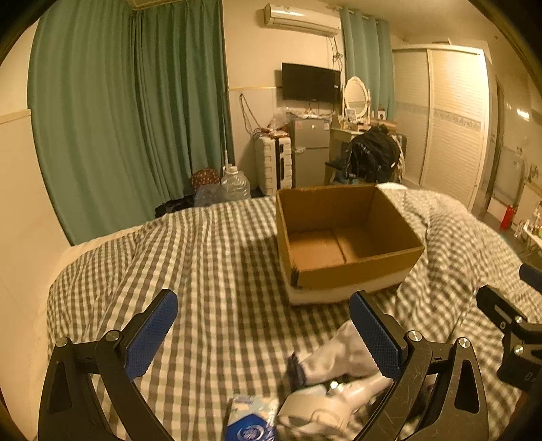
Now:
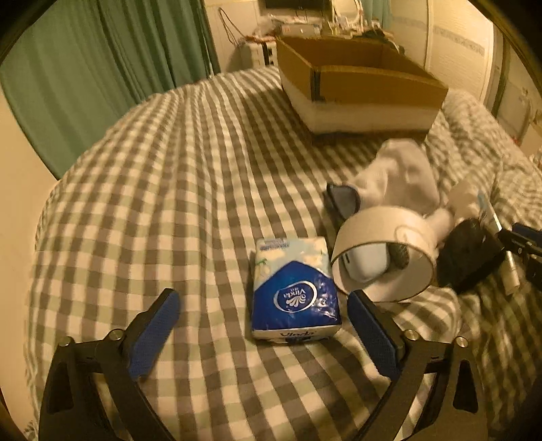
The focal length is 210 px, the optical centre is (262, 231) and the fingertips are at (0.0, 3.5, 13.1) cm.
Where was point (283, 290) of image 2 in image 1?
[244, 429]
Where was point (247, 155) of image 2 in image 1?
[237, 319]
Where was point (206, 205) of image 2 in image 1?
[203, 366]
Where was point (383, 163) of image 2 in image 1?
[335, 347]
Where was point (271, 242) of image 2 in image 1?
[242, 398]
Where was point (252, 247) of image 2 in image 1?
[231, 395]
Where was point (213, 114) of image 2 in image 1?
[215, 269]
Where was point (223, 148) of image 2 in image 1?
[219, 311]
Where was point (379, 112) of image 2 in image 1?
[351, 288]
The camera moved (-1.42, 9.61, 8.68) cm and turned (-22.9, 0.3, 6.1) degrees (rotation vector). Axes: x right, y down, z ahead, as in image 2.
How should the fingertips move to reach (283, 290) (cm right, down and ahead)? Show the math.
Match in image 1: (244, 429)
Lens distortion: large, but it has little effect on this depth
Corrected for the turn = (244, 429) rotated by (22.9, -0.3, -6.1) degrees = (260, 310)
Shift in x = 260 - 283 = -23 px
Pixels from centre = 260 - 262 = -2 px
Depth = (focal length · move right - pixels from centre · move ahead) / shift = (210 · (-1.42) - (-2) · 8.68) / (-23) = (-298.2 - (-17.36)) / (-23) = -280.84 / (-23) = 12.2 cm
Right of the camera = (x - centre x) · depth / focal length = (283 - 262) · 12.2 / 210 = 1.2 cm
Down from the camera = (y - centre y) · depth / focal length = (290 - 231) · 12.2 / 210 = 3.4 cm
From the fingertips = (right, down, depth) - fingertips = (1.2, 3.4, 12.2) - (0.0, 3.5, 13.1) = (1.2, -0.1, -0.9) cm
Would closing now pinch that exact spot? yes
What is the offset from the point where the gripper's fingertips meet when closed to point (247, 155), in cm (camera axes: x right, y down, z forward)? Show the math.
Match in image 1: (237, 319)
Lens distortion: too large to triangulate
Depth ≈ 22.2 cm
Right of the camera ≈ -1.7 cm
Down from the camera ≈ -8.5 cm
From the fingertips = (right, down, depth) - fingertips = (-1.7, -8.5, 22.2) - (0.0, 3.5, 13.1) = (-1.7, -12.0, 9.1) cm
Would closing now pinch that exact spot? no
